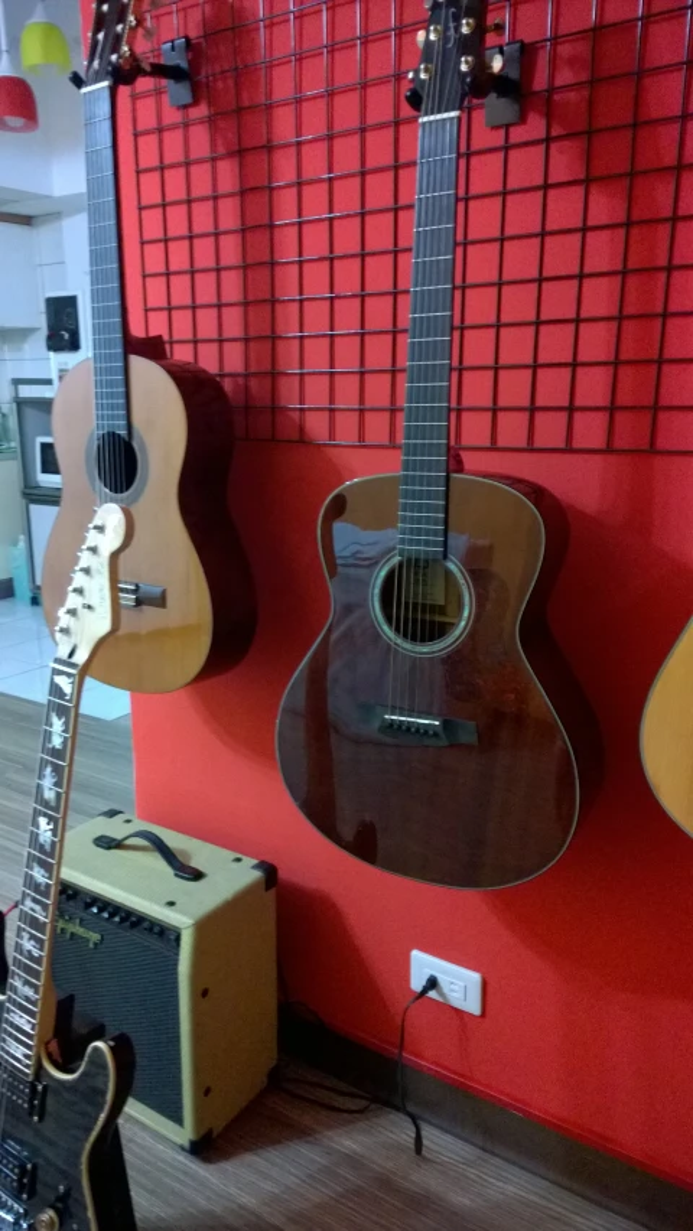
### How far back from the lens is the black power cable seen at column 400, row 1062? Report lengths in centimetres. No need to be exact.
160 centimetres

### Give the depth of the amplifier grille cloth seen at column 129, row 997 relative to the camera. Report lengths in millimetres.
1537 millimetres

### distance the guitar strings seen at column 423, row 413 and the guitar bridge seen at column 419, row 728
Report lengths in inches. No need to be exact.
14 inches

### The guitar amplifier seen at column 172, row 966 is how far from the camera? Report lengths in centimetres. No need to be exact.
148 centimetres

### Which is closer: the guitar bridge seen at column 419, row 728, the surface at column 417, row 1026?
the guitar bridge seen at column 419, row 728

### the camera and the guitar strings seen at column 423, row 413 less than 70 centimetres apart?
no

